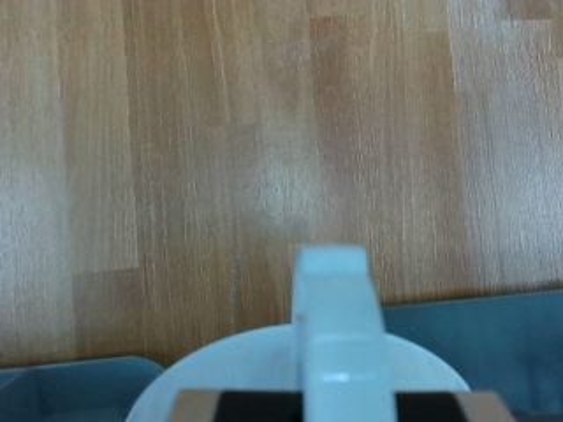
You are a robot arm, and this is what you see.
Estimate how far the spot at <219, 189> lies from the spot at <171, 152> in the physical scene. 2.6 cm.
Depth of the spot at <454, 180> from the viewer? 24.9 cm.
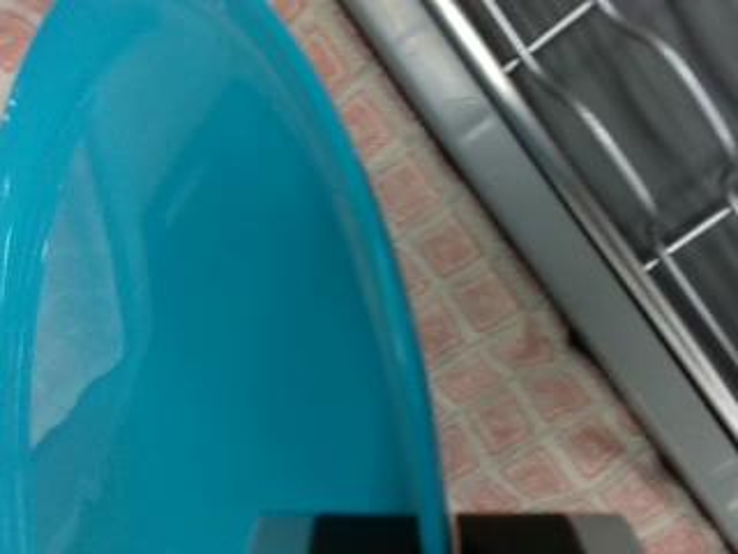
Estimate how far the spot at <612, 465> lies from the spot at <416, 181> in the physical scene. 11.3 cm.
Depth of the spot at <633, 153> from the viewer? 27.7 cm.
